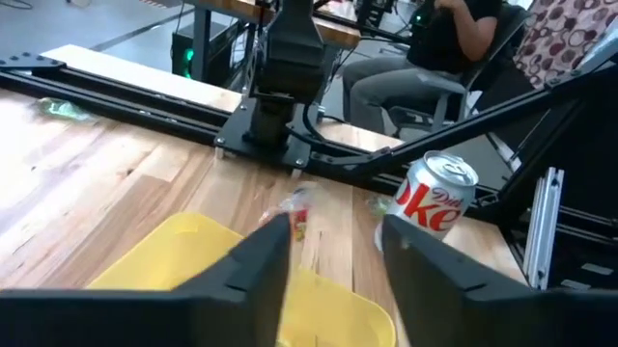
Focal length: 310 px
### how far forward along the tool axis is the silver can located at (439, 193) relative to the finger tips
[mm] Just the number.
166

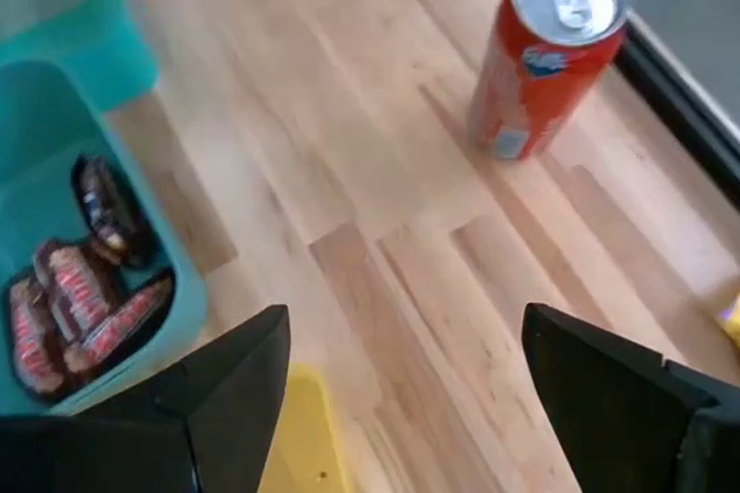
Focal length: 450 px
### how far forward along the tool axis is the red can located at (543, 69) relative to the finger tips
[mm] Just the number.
146

